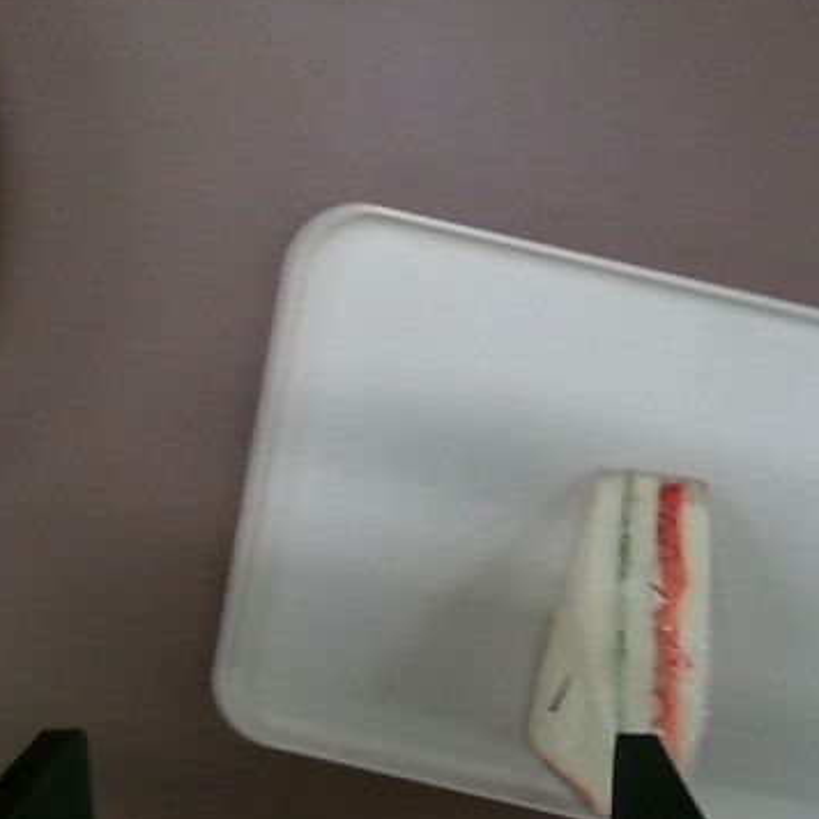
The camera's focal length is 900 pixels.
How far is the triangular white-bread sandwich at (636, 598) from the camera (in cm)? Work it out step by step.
Real size ≈ 14.6 cm
Edges: (601, 812), (658, 474)
Size in the image = √((658 - 601)² + (812 - 474)²) = 343 px
Depth = focal length · real size / size in the image = 900 · 14.6 / 343 = 38.3 cm
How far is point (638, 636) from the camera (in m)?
0.368
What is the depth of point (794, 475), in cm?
39.9
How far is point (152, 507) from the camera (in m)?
0.426
